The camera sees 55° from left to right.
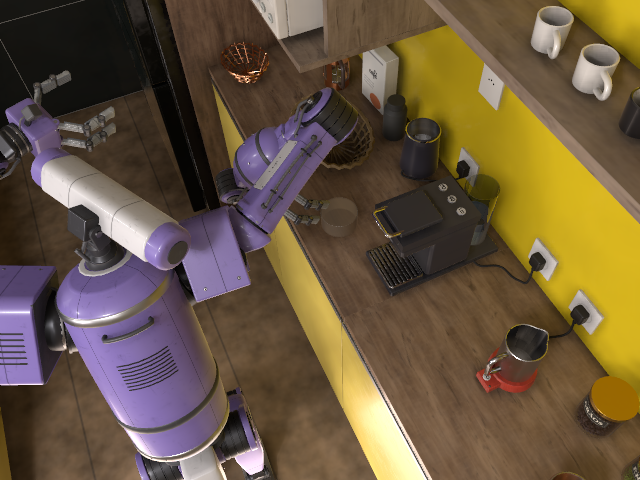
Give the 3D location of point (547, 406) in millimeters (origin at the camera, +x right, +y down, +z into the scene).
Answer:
(526, 385, 1417)

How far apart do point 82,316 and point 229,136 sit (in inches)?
53.61

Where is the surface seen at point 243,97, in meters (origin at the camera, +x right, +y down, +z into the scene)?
(-0.257, -0.479, 2.060)

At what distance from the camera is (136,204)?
3.396 ft

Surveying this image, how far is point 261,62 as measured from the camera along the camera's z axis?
2161 millimetres

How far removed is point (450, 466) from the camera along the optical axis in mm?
1348

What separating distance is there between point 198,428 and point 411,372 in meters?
0.527

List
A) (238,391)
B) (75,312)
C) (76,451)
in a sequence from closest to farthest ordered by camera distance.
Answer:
(75,312) < (238,391) < (76,451)

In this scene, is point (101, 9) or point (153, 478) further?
point (101, 9)

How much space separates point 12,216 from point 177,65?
1323 mm

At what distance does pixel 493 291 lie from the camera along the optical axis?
1597mm

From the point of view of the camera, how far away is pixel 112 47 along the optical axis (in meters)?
3.161

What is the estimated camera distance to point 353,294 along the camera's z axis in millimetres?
1607

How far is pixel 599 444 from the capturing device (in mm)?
1363

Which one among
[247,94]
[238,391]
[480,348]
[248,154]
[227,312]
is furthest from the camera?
[227,312]

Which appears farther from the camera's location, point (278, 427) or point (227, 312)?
point (227, 312)

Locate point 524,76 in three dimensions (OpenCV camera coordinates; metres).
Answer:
(0.347, -0.277, 1.039)

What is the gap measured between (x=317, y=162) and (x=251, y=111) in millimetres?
868

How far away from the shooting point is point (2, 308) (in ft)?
3.448

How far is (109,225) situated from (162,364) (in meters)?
0.278

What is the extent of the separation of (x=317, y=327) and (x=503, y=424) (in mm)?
770

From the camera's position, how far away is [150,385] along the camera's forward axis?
1.129 meters

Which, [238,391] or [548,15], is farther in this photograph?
[238,391]
